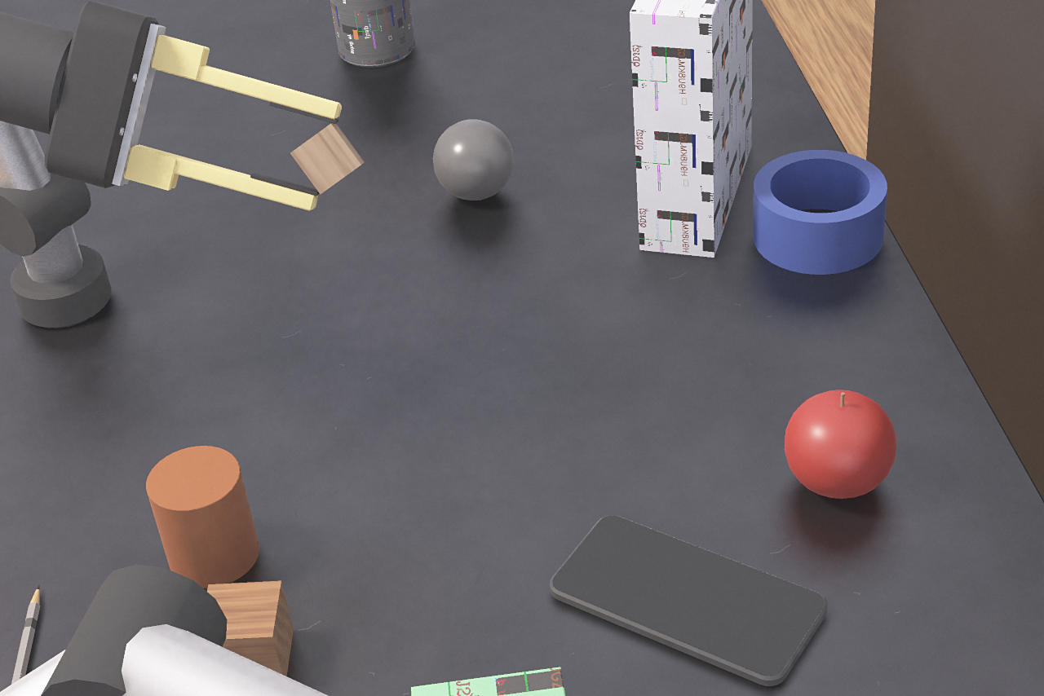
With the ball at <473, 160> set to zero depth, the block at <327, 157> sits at -31 cm.
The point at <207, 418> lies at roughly 121 cm from the camera.
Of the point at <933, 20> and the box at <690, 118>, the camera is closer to the box at <690, 118>.
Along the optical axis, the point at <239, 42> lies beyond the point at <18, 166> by 42 cm.
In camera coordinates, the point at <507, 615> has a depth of 104 cm.
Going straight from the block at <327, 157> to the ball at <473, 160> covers 32 cm.
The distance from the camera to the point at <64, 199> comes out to 127 cm.
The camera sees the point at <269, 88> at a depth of 105 cm.
